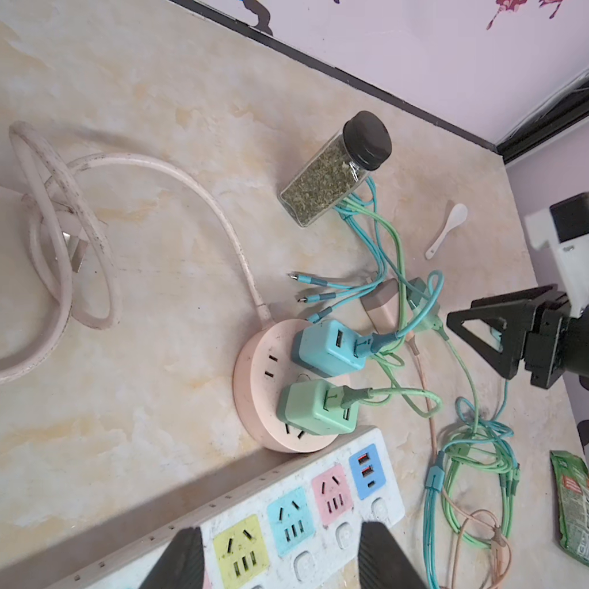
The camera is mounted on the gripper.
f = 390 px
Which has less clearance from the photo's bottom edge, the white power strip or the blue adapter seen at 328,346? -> the white power strip
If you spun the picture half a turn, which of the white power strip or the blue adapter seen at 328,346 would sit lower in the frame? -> the blue adapter
